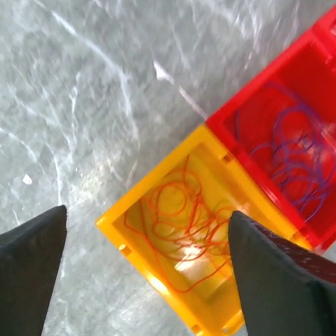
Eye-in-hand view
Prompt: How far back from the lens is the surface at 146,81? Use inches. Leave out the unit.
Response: 13.1

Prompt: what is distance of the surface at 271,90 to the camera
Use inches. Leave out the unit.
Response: 13.4

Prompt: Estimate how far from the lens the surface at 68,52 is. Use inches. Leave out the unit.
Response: 12.8

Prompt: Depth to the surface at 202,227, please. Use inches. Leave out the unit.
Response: 13.3

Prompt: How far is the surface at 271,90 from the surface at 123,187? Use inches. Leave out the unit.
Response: 7.3

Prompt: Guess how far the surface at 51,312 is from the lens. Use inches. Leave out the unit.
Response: 12.9

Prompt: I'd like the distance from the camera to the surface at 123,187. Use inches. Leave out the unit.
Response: 13.1

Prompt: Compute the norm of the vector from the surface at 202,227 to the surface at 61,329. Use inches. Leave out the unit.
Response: 7.3

